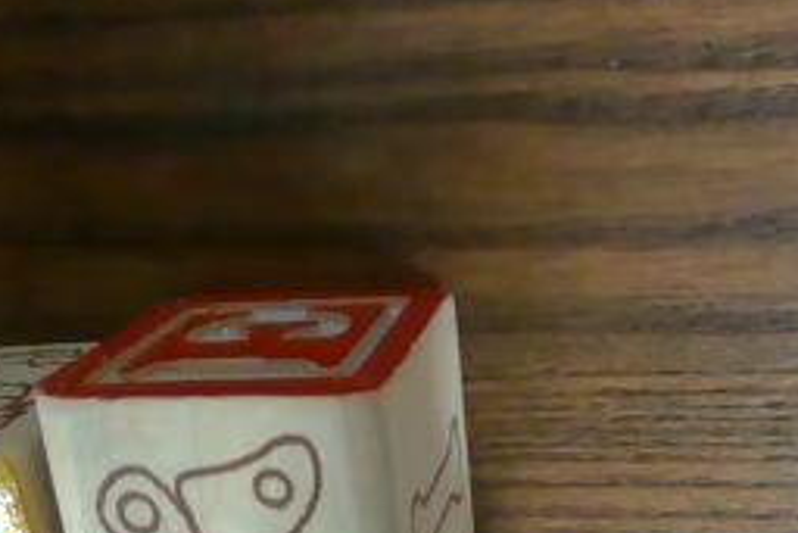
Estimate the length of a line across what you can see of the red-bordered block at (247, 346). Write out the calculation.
Real size ≈ 2.9 cm
Opposite edges: (87, 353), (414, 339)
Size in the image = sqrt((414 - 87)^2 + (353 - 339)^2) = 327 px
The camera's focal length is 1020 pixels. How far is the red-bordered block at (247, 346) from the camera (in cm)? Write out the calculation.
Distance = focal length * real size / size in the image = 1020 * 2.9 / 327 = 9.0 cm
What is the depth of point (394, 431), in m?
0.077
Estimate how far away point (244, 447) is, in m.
0.076
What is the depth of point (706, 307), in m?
0.096
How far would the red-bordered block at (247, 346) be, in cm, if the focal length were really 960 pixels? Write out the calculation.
Distance = focal length * real size / size in the image = 960 * 2.9 / 327 = 8.5 cm
